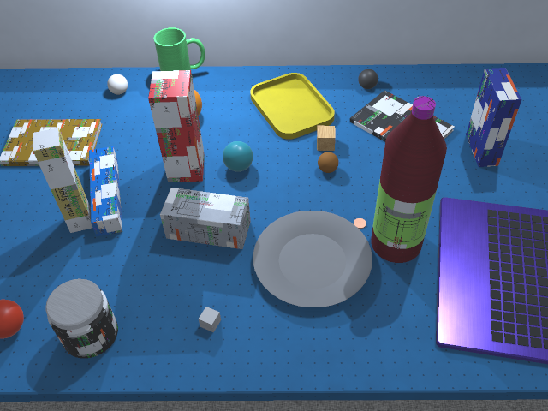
1. Which is the far one, the bottle located at x=408, y=184 or the mug located at x=176, y=52? Use a full sentence.
Comparing how far the bottle located at x=408, y=184 and the mug located at x=176, y=52 are from the camera, the farther is the mug.
2. Which is the more faraway one, the point at x=371, y=71 or the point at x=55, y=359? Use a full sentence.
As for the point at x=371, y=71 and the point at x=55, y=359, the farther away is the point at x=371, y=71.
3. how far is the bottle located at x=408, y=184 from the ball located at x=328, y=162 in real life
Use a full sentence.
The vector from the ball located at x=328, y=162 to the bottle located at x=408, y=184 has a length of 27.9 centimeters.
4. Need depth of the ball located at x=328, y=162 from the camera. Use a full sentence.
Relative to the camera, the ball located at x=328, y=162 sits at a depth of 114.4 centimeters.
5. Which has more distance from the camera: the tray located at x=292, y=105 or the point at x=203, y=239? Use a full sentence.
Given the point at x=203, y=239 and the tray located at x=292, y=105, the farther one from the lens is the tray located at x=292, y=105.
6. What distance separates the point at x=441, y=354 from the camera? Use a full sentence.
Looking through the camera, the point at x=441, y=354 is about 92.3 centimeters away.
7. How far does the mug located at x=176, y=52 sit from the point at x=441, y=354? Use a full sentence.
The mug located at x=176, y=52 lies at a distance from the point at x=441, y=354 of about 79.3 centimeters.
